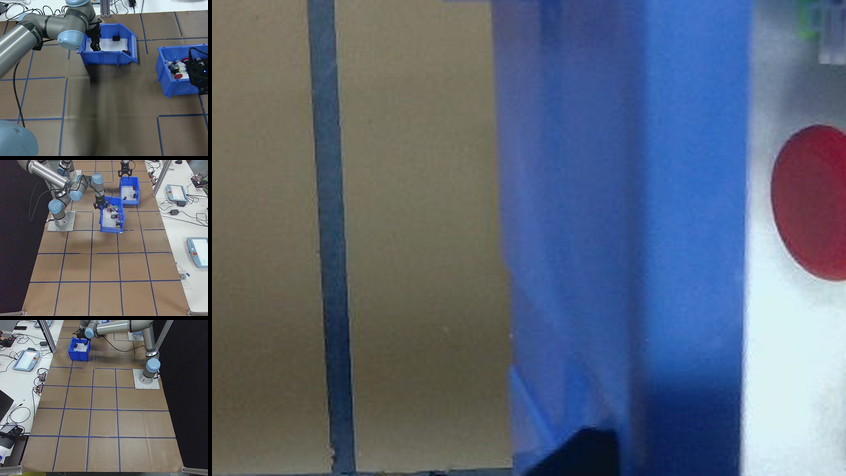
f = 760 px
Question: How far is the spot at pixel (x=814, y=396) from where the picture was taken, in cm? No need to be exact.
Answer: 27 cm

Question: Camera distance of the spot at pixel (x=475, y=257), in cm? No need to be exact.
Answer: 32 cm

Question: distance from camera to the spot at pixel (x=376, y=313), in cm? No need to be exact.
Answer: 32 cm

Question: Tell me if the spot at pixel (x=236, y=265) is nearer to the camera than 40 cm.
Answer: yes

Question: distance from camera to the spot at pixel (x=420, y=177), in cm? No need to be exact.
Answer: 31 cm

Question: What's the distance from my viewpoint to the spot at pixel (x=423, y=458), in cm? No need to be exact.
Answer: 34 cm

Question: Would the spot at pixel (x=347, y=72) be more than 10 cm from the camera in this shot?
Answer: yes

